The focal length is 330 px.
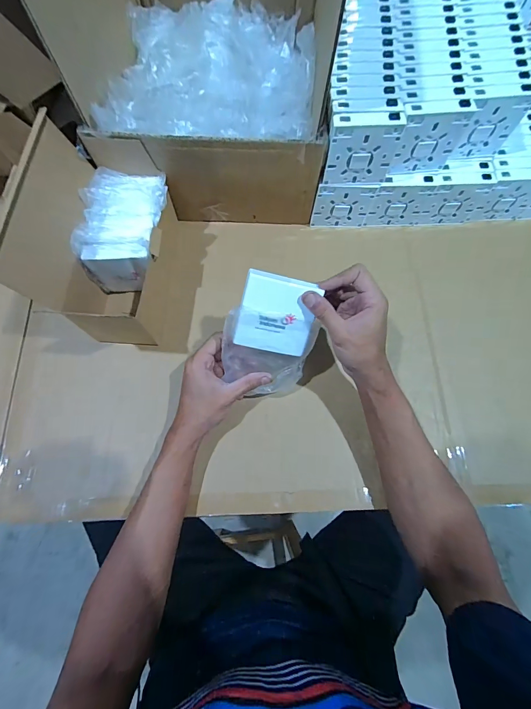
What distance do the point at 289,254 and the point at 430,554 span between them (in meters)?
0.443

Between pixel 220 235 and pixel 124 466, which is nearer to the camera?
pixel 124 466

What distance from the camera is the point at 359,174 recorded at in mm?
449

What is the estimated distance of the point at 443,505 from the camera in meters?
0.355

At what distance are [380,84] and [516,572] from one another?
1408 mm

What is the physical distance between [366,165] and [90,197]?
36.3 centimetres

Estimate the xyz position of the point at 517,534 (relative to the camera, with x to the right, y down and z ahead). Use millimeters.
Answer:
(845, 603, 1101)

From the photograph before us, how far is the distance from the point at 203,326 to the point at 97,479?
0.248 metres

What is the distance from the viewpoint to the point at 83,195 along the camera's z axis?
0.419 meters

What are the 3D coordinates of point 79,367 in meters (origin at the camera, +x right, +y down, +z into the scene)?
(-0.262, 0.019, 0.463)

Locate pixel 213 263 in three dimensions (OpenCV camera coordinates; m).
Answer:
(-0.083, -0.144, 0.519)

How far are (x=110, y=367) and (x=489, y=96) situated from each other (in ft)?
1.972

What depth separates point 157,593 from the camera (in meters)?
0.346

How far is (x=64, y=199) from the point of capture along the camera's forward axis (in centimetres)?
39.2

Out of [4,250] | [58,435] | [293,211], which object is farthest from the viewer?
[293,211]

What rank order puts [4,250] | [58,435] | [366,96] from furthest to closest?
[58,435] → [366,96] → [4,250]

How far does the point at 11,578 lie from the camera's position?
3.300ft

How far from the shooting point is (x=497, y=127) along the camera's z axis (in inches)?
17.31

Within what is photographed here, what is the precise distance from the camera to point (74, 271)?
1.349 ft

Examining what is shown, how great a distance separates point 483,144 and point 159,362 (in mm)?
553

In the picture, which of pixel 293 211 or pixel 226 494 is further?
pixel 293 211

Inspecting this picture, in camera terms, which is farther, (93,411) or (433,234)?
(433,234)

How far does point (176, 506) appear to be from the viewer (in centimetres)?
37.9
